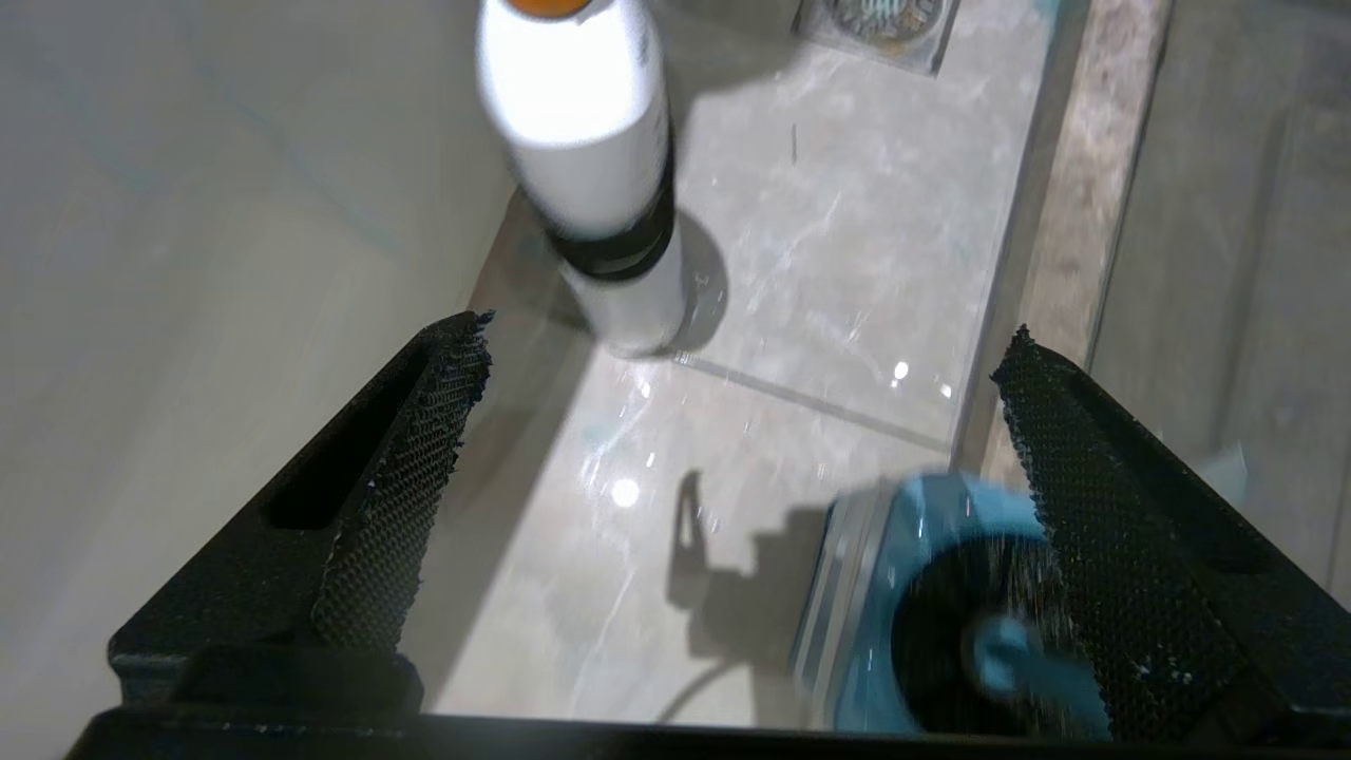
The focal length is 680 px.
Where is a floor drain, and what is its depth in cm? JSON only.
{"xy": [889, 30], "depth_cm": 42.1}
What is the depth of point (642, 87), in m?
0.20
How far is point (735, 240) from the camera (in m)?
0.40
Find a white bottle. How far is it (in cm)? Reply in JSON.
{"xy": [570, 51], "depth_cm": 17.5}
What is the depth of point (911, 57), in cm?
41.0
